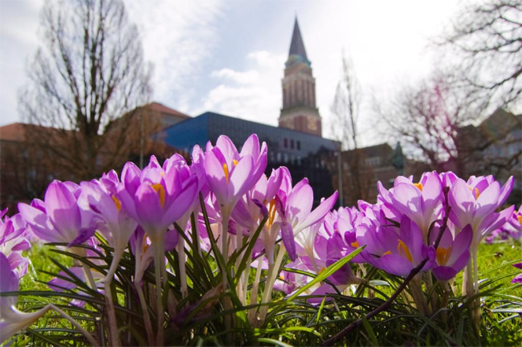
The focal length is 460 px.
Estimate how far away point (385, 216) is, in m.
0.296
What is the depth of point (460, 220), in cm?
29.0
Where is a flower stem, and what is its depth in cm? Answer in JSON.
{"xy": [158, 278], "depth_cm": 28.0}
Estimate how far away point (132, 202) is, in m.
0.277
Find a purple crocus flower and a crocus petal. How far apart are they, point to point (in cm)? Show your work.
Purple crocus flower: pixel (262, 208), depth ≈ 28.2 cm
Crocus petal: pixel (62, 207), depth ≈ 28.2 cm
Difference in the image plane ≈ 12.2 cm
Depth difference = 28.2 - 28.2 = 0.0 cm
Distance = √(difference in the image plane² + depth difference²) = √(12.2² + 0.0²) = 12.2 cm
